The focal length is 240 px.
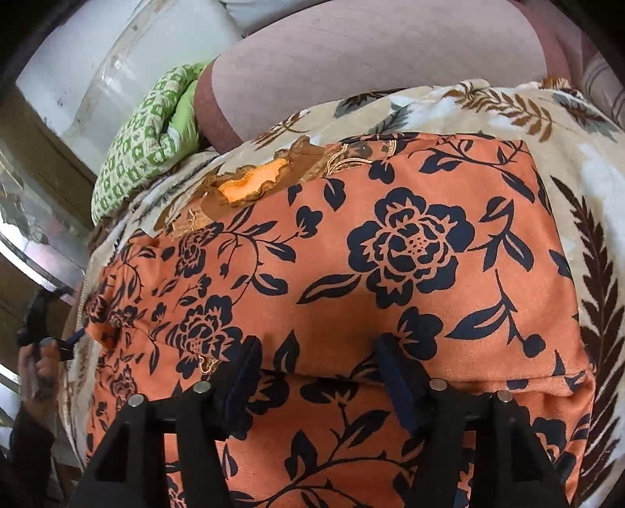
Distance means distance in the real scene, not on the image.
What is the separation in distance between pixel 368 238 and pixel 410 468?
118mm

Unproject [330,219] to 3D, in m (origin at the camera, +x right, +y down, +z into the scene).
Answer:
(0.008, -0.035, 0.147)

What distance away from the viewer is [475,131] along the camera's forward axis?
144mm

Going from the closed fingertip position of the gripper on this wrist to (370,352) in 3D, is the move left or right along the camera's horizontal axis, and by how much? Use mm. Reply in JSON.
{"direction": "right", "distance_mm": 24}

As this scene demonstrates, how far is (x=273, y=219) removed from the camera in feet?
0.563

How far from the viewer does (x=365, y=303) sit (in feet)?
0.386

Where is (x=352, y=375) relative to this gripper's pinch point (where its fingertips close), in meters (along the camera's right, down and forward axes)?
(0.015, 0.010, -0.026)

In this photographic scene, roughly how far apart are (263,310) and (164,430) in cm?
9.1

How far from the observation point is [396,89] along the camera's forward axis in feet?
0.839

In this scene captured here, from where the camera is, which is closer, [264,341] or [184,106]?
[264,341]

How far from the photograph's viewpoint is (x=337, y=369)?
0.108m

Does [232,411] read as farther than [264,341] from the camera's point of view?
No

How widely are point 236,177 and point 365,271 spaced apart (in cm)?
20.1

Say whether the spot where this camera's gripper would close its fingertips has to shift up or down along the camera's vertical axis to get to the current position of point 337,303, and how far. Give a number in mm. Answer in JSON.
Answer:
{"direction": "up", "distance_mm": 22}

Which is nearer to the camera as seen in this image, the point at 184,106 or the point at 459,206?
the point at 459,206

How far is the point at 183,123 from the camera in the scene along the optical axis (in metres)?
0.369

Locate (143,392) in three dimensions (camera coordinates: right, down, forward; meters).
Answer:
(-0.157, 0.106, 0.156)

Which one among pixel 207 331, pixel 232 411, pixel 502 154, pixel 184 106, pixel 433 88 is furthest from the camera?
pixel 184 106

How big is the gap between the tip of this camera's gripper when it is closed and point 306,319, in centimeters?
1.5

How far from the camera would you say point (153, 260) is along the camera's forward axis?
232 mm

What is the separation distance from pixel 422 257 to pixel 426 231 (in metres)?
0.015

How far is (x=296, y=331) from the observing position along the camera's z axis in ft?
0.412

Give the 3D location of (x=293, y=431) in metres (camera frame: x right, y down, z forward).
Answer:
(-0.011, 0.076, 0.099)

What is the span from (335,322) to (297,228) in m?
0.071

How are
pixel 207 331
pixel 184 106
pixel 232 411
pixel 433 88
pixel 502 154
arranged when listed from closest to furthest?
pixel 232 411 → pixel 502 154 → pixel 207 331 → pixel 433 88 → pixel 184 106

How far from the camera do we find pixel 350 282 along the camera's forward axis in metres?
0.125

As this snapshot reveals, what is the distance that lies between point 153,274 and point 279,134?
242 mm
